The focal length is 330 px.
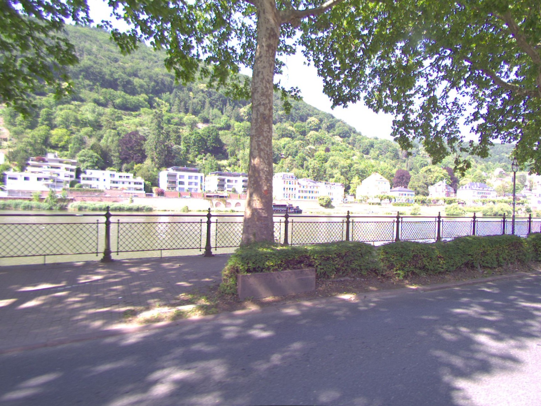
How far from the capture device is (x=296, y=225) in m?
10.7

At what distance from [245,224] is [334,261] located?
1873mm

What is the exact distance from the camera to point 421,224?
1348 cm

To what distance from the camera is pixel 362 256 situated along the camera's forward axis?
22.5ft

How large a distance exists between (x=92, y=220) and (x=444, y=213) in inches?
519

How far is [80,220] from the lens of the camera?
8.05 m

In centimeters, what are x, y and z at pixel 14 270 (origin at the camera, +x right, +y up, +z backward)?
(-516, -131, -704)

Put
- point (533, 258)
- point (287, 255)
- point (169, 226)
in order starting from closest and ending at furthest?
point (287, 255) < point (169, 226) < point (533, 258)

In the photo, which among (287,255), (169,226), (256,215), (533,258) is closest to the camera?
(287,255)

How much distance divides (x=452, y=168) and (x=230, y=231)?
42.0ft

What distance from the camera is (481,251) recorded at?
8714 mm

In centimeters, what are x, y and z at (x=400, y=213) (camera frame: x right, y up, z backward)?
(520, -40, -1298)

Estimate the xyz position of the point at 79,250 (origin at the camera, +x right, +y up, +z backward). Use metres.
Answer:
(-4.48, -1.08, -8.10)

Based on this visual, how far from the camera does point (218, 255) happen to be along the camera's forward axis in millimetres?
9182

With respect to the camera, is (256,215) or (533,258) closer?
(256,215)

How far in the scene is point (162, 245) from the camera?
29.5 feet

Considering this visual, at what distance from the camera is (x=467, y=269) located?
8.37 m

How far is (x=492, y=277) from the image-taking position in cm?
776

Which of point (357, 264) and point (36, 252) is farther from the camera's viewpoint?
point (36, 252)

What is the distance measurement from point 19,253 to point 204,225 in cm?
409

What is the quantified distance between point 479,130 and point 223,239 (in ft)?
44.7

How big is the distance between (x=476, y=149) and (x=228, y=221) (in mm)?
14253
